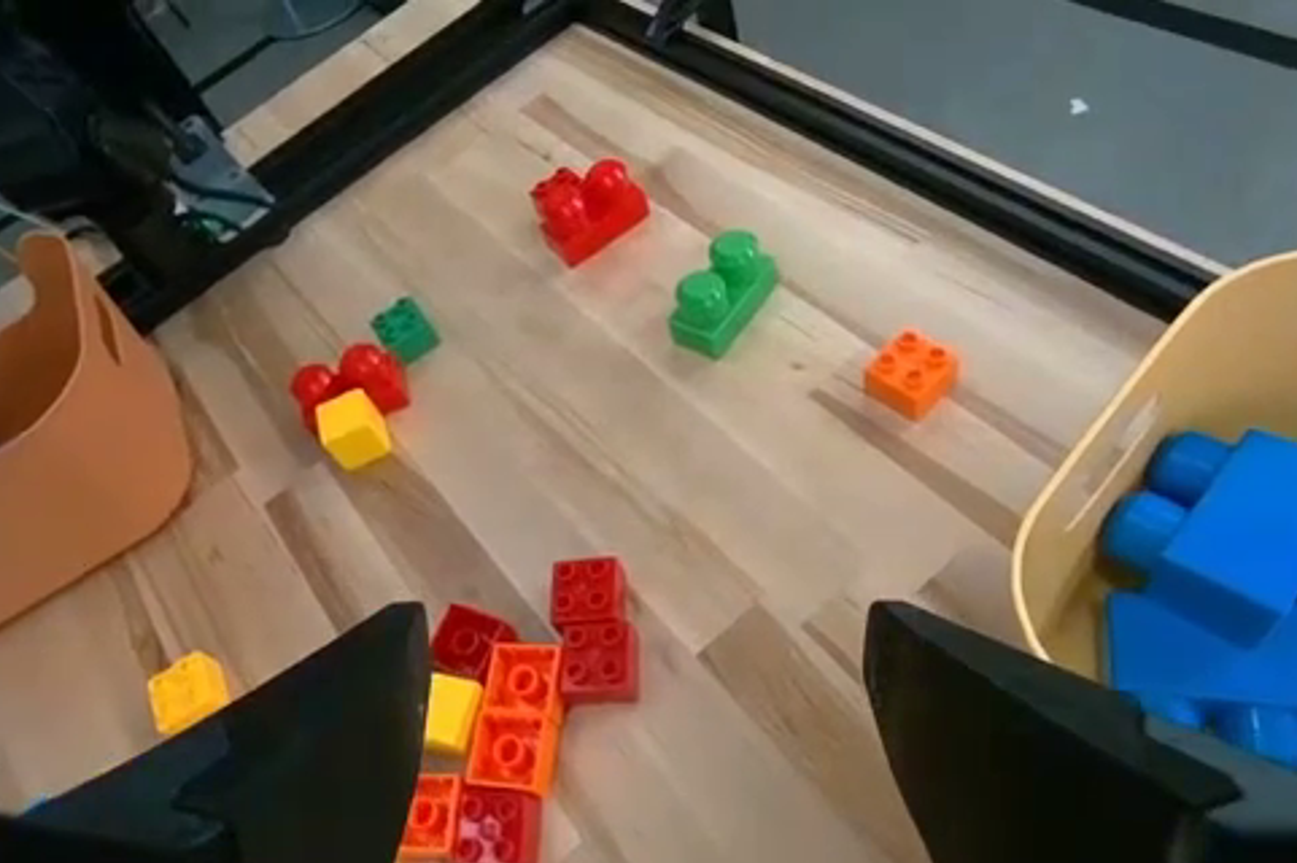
If this photo were rotated 90 degrees clockwise, would the green block located at (724,295) be below or above the blue block located at (1274,511)?
=> above
If the camera faces along -z, as in OpenGL, which would have the smaller z coordinate, the blue block located at (1274,511) or the green block located at (724,295)?
=> the green block
If a photographer sorted just the blue block located at (1274,511) and the green block located at (724,295) into near and far layers, would the blue block located at (1274,511) go in the foreground or the background?
=> the foreground
Suppose an object were set at the exact midpoint of the blue block located at (1274,511) and the red block located at (591,206). Would it show up right of the blue block located at (1274,511) in the image?
=> no
